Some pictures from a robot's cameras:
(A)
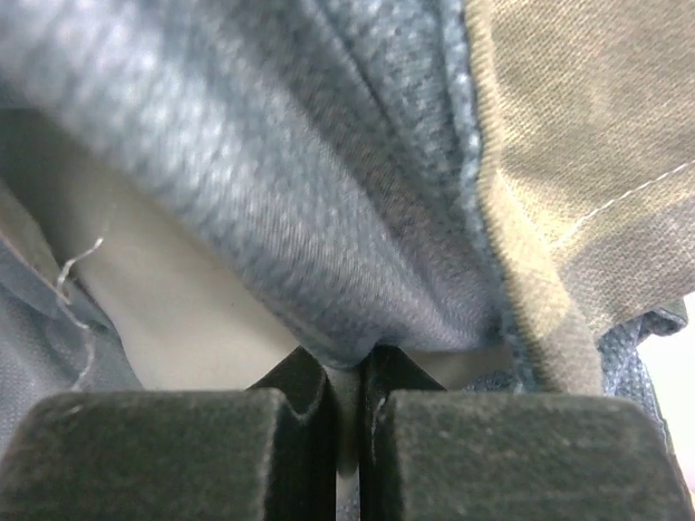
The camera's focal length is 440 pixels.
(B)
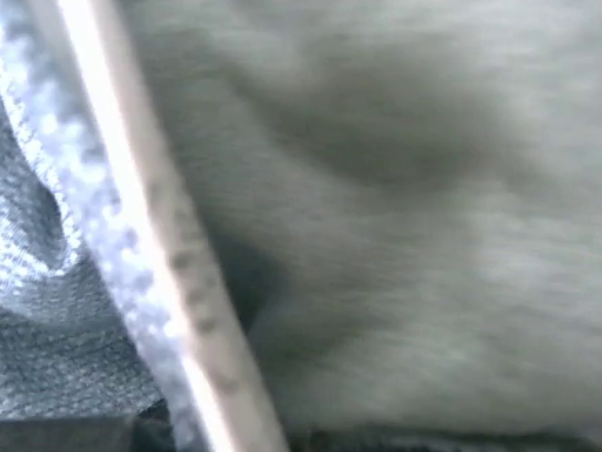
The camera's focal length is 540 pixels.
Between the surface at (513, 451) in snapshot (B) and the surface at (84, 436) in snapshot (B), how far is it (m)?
0.03
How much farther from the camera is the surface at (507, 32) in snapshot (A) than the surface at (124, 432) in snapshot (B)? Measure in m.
0.07
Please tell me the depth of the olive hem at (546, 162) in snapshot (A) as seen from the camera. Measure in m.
0.11
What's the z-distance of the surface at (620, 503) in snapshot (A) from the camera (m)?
0.03
